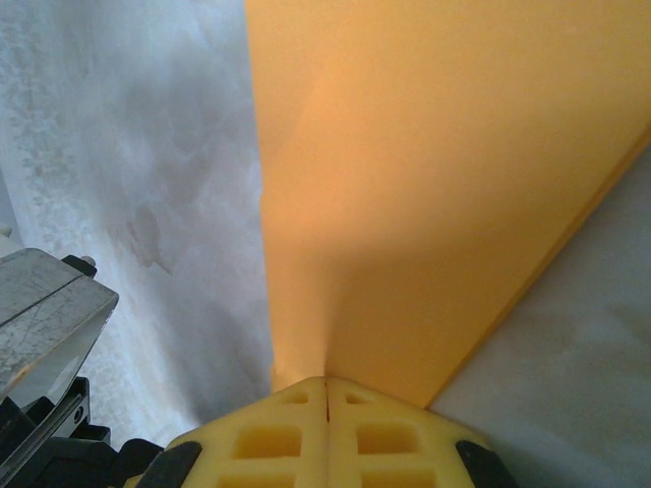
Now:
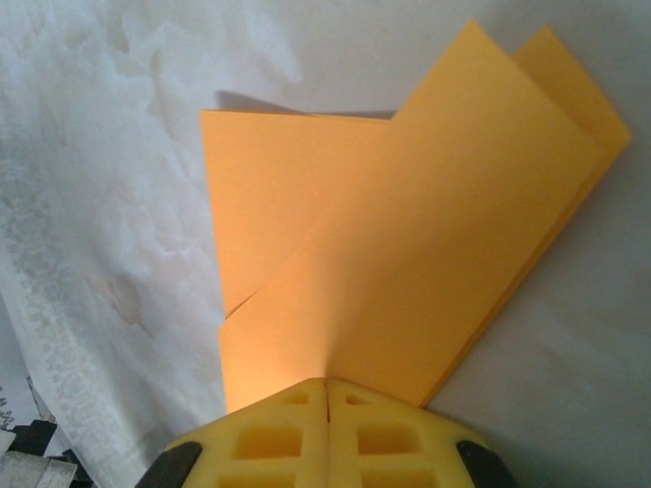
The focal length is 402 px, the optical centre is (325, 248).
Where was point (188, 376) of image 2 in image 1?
[207, 310]
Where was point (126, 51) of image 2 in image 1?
out of view
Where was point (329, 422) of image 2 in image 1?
on the gripper
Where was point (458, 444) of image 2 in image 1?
on the gripper
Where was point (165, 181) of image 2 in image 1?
[186, 63]
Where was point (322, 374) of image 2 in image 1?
moved
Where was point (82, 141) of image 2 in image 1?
[104, 57]
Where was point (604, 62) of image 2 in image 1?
out of view
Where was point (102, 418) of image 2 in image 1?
[121, 390]
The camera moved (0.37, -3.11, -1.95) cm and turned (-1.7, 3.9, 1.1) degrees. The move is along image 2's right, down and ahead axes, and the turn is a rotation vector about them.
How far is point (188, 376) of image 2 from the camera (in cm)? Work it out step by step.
Match in image 1: (207, 310)
Lens distortion: small
Corrected for the turn = (207, 310) rotated by (1.7, -3.9, -1.1) degrees = (178, 302)
Parallax in y = 302 - 376 = -74 px
Pixels from centre = 302 - 248 = 54 px
Depth = (focal length * move down - pixels from centre * move ahead) / parallax = (402 * (-3.11) - 54 * (-1.95)) / (-74) = (-1250.22 - (-105.3)) / (-74) = -1144.92 / (-74) = 15.5 cm
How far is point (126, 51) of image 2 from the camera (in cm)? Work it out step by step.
Match in image 1: out of view, so can't triangulate
Depth by eye ≈ 11.5 cm
